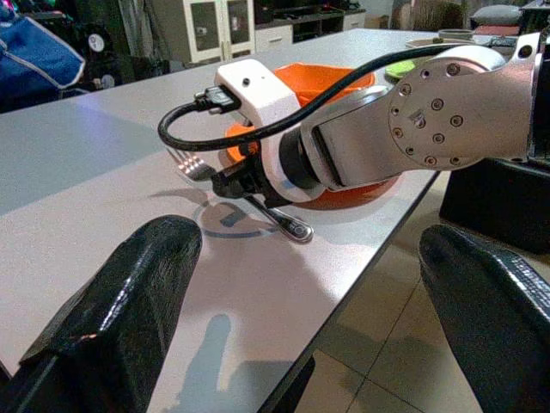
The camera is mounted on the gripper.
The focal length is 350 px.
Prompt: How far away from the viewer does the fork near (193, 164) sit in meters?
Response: Roughly 0.332 m.

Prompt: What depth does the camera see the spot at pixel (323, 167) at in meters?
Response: Roughly 0.231 m.

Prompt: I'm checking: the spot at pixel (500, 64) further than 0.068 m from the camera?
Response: Yep.

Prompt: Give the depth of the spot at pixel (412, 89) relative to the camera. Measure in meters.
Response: Roughly 0.174 m.

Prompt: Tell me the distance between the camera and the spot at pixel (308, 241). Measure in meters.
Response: Roughly 0.289 m.

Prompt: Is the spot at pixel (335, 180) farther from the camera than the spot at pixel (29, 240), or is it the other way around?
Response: The spot at pixel (29, 240).

